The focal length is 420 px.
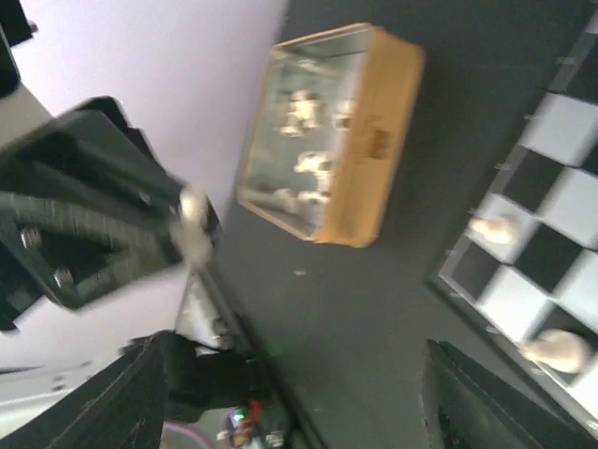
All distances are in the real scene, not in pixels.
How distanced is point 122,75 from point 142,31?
0.227 ft

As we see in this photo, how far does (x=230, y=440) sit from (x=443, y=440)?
495 millimetres

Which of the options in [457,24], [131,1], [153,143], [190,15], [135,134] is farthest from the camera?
[153,143]

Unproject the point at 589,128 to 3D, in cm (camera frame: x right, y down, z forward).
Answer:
(14.9, -4.9, 21.8)

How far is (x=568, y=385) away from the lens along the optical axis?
212mm

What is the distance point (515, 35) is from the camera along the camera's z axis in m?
0.278

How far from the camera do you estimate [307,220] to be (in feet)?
1.505

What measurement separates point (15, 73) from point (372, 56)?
0.807 feet

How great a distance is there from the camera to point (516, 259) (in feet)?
0.798

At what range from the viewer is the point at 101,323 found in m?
0.741

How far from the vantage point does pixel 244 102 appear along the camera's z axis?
2.277ft

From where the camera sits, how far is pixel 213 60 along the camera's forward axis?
646mm

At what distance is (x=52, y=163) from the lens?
16.4 centimetres

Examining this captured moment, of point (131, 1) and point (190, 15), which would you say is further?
point (190, 15)

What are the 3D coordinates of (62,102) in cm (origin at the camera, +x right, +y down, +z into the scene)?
(-33.7, -17.5, 57.5)

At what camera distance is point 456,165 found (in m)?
0.305

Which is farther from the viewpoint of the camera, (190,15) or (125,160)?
(190,15)

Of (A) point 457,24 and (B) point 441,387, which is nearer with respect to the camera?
(B) point 441,387

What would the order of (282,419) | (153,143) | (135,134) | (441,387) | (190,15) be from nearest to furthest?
(441,387), (135,134), (282,419), (190,15), (153,143)

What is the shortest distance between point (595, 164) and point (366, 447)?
0.267 m

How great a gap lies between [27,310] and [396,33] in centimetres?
35.7

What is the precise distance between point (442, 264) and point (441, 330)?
0.049 metres

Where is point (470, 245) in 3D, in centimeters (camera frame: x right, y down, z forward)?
(10.9, 1.3, 27.0)
